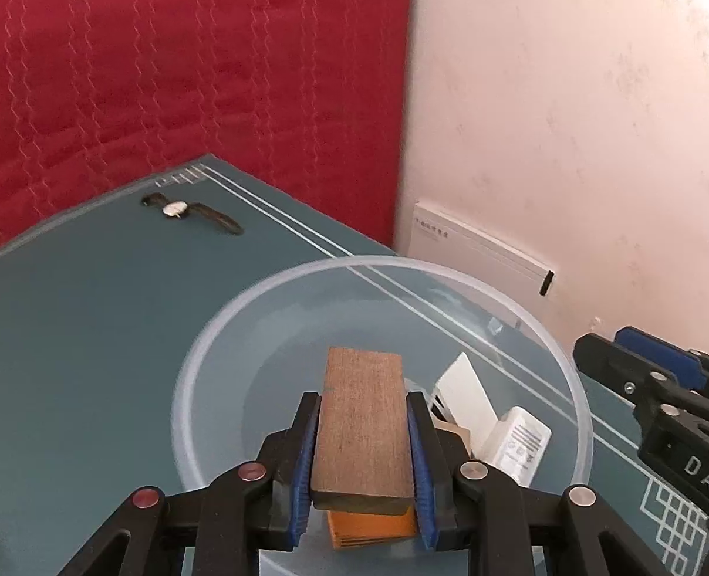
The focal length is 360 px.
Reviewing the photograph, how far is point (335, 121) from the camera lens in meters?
0.693

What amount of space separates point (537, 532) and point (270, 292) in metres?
0.203

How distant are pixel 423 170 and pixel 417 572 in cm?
88.9

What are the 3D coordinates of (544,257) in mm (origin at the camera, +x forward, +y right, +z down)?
(726, 422, -73)

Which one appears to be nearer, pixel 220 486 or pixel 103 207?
pixel 220 486

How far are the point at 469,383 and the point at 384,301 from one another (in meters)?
0.108

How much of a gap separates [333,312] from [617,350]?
185mm

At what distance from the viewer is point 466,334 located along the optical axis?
0.255m

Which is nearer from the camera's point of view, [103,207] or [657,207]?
[103,207]

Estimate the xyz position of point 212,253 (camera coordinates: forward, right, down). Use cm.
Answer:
(32.5, -13.5, -3.4)

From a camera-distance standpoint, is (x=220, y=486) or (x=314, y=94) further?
(x=314, y=94)

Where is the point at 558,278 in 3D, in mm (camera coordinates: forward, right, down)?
(717, 455, -25)

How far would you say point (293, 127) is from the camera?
0.634 metres

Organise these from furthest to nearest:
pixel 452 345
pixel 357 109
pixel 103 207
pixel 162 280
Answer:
pixel 357 109
pixel 103 207
pixel 162 280
pixel 452 345

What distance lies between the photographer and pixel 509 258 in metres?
0.786

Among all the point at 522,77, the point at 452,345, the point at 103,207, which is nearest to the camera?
the point at 452,345

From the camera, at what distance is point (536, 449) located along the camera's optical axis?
15.5cm

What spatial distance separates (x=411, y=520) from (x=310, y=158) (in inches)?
26.88

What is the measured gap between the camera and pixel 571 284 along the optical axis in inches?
27.38

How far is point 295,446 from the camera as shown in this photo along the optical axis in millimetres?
88

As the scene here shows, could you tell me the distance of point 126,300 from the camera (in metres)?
0.267

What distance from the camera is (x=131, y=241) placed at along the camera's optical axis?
0.338m

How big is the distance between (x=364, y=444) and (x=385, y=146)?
838 millimetres
